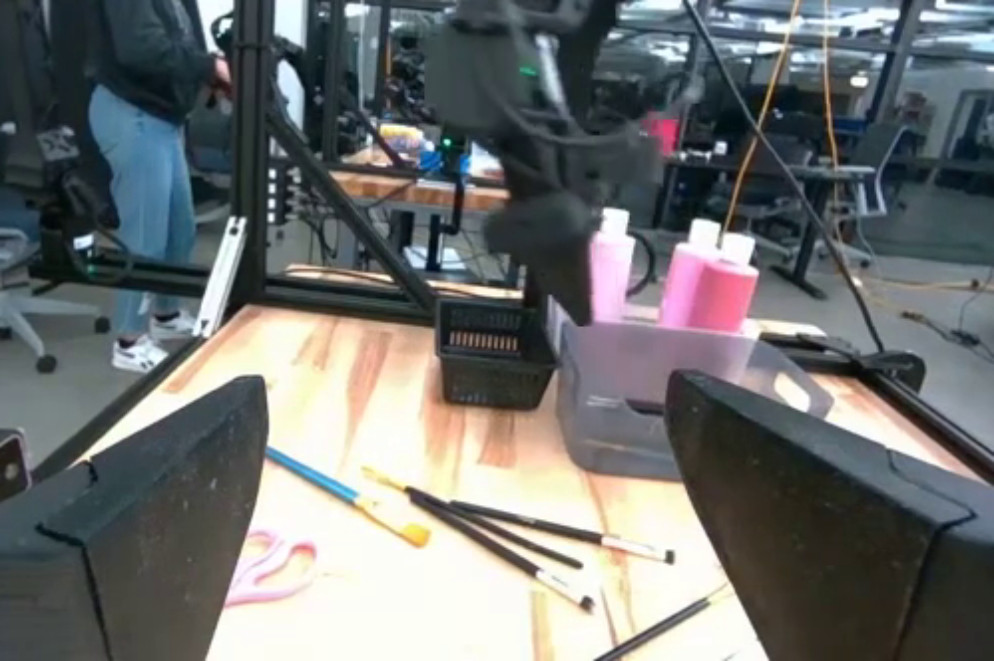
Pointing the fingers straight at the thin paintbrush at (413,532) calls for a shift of 0.02 m left and 0.23 m down.
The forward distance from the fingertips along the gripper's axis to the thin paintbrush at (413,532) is 0.25 m.
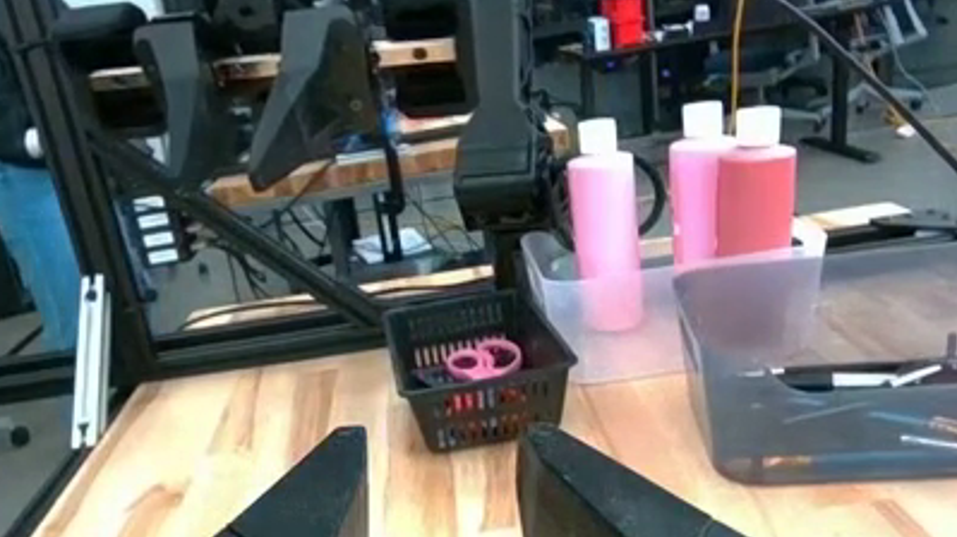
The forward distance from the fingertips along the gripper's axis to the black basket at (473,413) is 0.35 m.
